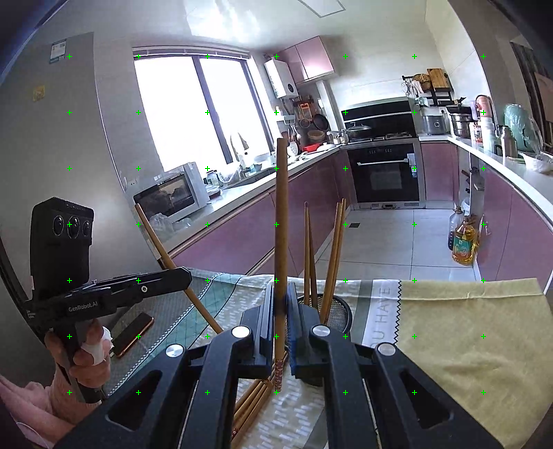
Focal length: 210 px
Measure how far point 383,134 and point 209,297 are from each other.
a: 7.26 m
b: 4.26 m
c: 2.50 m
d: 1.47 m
c: 2.50 m
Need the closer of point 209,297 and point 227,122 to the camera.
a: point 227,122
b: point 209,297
b: point 209,297
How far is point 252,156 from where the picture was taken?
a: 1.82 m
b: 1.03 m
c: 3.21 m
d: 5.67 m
a: 1.82 m
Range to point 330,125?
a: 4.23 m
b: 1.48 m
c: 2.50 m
c: 2.50 m
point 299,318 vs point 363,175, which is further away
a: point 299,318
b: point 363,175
b: point 363,175
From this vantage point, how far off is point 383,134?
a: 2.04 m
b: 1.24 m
a: 2.04 m
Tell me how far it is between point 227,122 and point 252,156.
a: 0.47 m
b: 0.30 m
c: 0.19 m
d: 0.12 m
a: 0.47 m
